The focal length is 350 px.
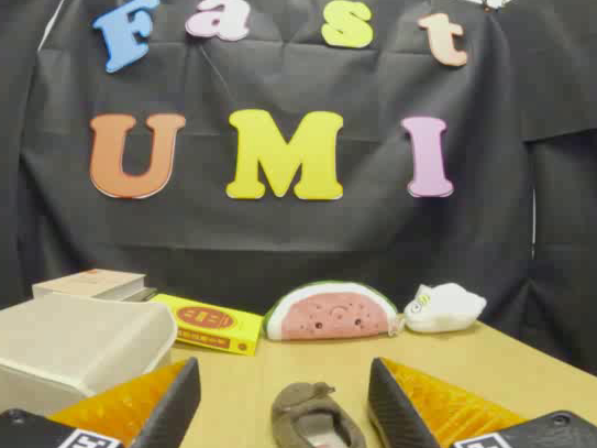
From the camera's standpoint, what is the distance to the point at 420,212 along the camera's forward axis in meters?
1.089

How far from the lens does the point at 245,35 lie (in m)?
1.085

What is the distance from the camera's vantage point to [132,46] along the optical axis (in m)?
1.077

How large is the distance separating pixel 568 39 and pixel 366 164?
0.910 m

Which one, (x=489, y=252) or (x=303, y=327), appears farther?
(x=489, y=252)

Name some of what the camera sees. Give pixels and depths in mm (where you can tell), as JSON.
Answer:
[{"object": "storage box", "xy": [55, 349]}, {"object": "yellow box", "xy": [210, 324], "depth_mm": 707}, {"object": "small white plush", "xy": [445, 307], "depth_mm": 749}, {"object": "wooden table", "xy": [521, 381], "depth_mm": 468}, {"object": "watermelon-slice plush", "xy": [332, 314], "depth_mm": 748}]

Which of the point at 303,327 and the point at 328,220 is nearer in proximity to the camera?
the point at 303,327

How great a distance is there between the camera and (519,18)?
0.959m

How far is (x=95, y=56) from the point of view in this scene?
107.6 cm

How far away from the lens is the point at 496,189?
1072 millimetres

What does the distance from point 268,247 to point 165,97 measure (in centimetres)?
67.6

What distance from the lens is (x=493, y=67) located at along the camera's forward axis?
3.548ft

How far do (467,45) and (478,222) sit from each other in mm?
794

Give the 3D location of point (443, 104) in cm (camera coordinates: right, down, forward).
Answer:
(50.4, -47.0, 109.0)

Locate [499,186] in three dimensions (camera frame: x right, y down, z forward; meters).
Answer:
(0.689, -0.138, 1.070)

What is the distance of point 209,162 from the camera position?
107.5 centimetres

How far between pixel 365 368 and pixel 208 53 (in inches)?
46.55

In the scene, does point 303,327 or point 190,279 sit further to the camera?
point 190,279
